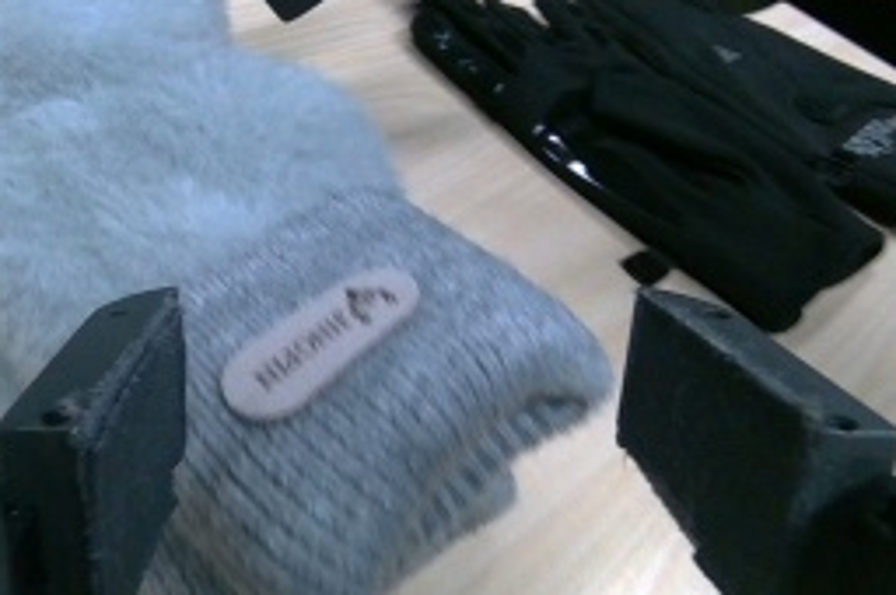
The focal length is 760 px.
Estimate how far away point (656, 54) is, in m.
0.351
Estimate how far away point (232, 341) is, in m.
0.135
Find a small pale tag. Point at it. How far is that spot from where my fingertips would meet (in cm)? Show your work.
Where the fingertips would meet: pixel (404, 344), depth ≈ 11.4 cm
Small pale tag: pixel (299, 355), depth ≈ 13.4 cm
Ahead = object depth − fingertip depth = 13.4 − 11.4 = 2.0 cm
Right of the fingertips ≈ -1.7 cm
Down from the fingertips ≈ 0.3 cm
Total distance = √(ahead² + right² + down²) = √(2.0² + (-1.7)² + 0.3²) = 2.6 cm
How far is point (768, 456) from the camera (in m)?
0.075
